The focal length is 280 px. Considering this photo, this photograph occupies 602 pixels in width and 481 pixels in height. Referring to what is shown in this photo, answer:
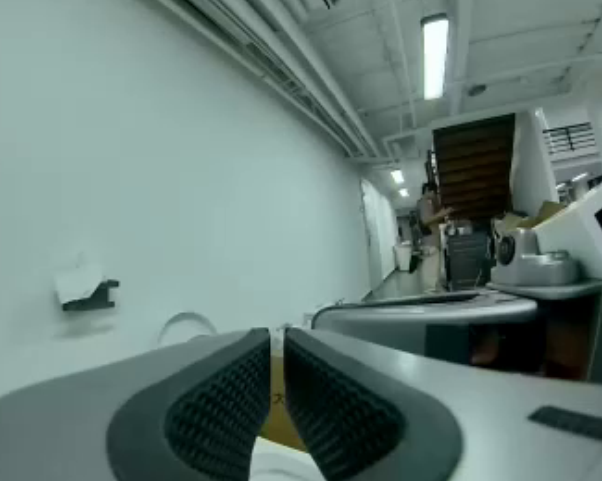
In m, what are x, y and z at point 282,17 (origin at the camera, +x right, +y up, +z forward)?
(-0.091, 1.404, 1.418)

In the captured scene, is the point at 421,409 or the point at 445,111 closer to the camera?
the point at 421,409

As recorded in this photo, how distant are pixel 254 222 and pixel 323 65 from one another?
4.687ft

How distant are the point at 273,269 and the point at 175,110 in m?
1.29

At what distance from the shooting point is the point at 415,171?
4.80 meters

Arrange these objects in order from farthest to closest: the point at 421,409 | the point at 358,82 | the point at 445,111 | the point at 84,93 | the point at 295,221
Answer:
the point at 445,111 → the point at 358,82 → the point at 295,221 → the point at 84,93 → the point at 421,409

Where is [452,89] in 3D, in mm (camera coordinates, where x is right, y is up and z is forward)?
(1875, 1732, 2861)

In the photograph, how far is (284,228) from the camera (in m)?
2.31

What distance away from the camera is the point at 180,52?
4.238 ft

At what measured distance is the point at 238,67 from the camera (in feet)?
6.05

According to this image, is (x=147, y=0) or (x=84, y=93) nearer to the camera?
(x=84, y=93)

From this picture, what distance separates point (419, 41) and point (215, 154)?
7.509 ft

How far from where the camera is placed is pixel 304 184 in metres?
2.82

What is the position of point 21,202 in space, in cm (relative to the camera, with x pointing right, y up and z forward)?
(-87.3, 8.0, 63.1)

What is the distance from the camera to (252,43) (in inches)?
69.09

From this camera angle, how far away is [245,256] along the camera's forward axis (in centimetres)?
177.5

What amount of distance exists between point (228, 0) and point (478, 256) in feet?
13.79

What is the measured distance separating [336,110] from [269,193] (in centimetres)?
143.1

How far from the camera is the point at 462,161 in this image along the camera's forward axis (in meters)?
4.55

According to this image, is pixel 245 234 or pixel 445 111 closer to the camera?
pixel 245 234

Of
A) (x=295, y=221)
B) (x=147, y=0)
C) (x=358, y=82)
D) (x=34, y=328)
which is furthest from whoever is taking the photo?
(x=358, y=82)

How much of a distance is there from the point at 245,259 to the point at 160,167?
0.81 m

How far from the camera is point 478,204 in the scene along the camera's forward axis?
5.25 m
